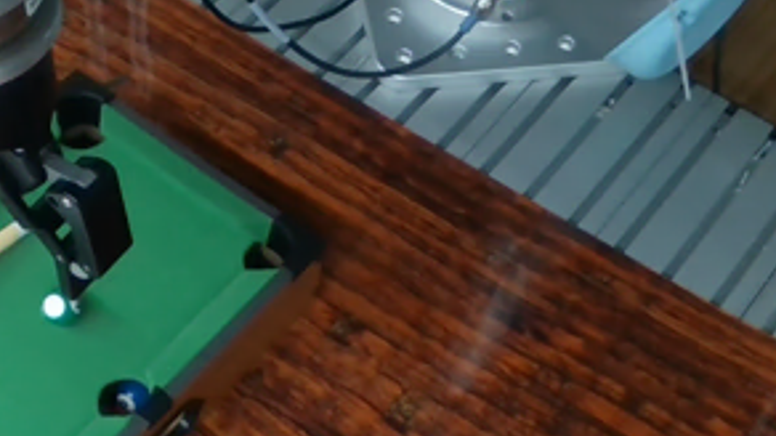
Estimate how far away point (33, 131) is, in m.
0.54
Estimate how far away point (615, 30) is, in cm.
88.6
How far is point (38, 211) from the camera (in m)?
0.57
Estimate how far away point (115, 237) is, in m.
0.58
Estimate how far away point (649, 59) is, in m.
0.88
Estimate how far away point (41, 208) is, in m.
0.58
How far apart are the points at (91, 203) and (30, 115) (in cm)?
4.7
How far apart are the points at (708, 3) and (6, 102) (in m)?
0.55
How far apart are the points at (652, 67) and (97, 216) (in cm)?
51.4
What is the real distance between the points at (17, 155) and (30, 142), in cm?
0.9
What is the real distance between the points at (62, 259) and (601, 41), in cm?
50.6
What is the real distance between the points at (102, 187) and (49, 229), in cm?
4.3
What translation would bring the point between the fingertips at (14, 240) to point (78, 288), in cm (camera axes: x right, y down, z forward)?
3.7, 2.7, -2.8
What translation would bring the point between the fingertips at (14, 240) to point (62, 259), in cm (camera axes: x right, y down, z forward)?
3.4, 1.4, -5.7
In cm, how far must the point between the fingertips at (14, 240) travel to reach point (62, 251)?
7.2
